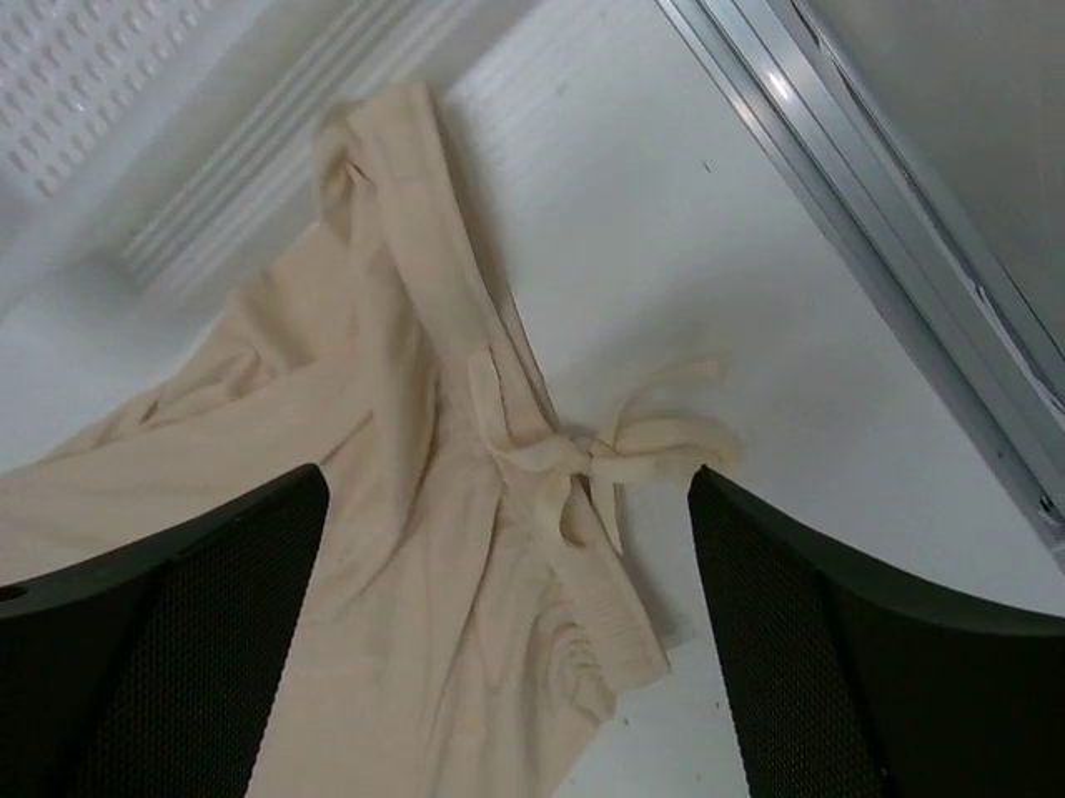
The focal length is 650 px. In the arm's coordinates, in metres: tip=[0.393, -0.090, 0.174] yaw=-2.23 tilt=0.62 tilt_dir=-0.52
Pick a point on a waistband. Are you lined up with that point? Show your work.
Waistband: at (430, 236)
Going straight down, the gripper lands at: (554, 351)
Gap right in the picture ≈ -0.058 m
Gap up in the picture ≈ 0.052 m
Picture right, in the arm's axes = (cos(yaw), sin(yaw)) = (cos(-2.23), sin(-2.23)) = (-0.612, -0.790)
Picture up, in the arm's axes = (-sin(yaw), cos(yaw)) = (0.790, -0.612)
Move = gap right × picture right + gap up × picture up = -0.058 × (-0.612, -0.790) + 0.052 × (0.790, -0.612) = (0.077, 0.014) m
New position = tip + move = (0.393, -0.090) + (0.077, 0.014) = (0.470, -0.076) m
Length of the move = √(0.077² + 0.014²) = 0.078 m
Lined up (within 0.02 m)? 0.078 ≥ 0.02, so no
